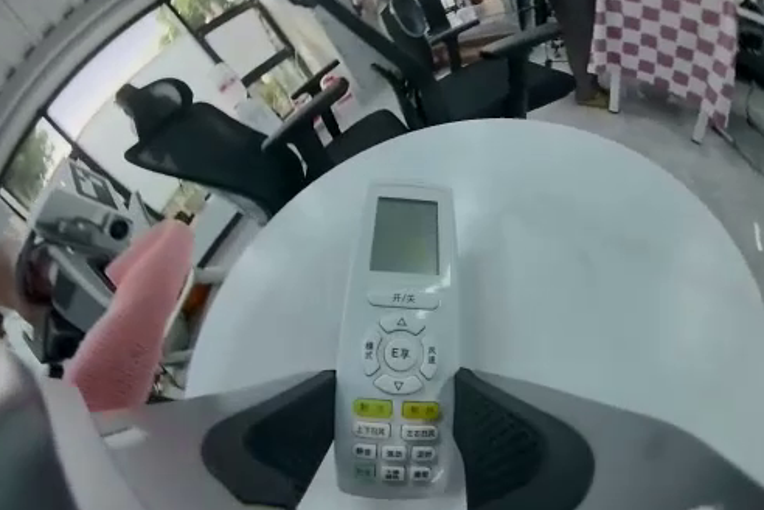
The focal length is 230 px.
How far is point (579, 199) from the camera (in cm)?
13.2
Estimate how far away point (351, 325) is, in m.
0.094
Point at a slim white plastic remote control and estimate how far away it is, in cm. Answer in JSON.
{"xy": [398, 341], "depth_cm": 9.2}
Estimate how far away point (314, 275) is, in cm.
20.9
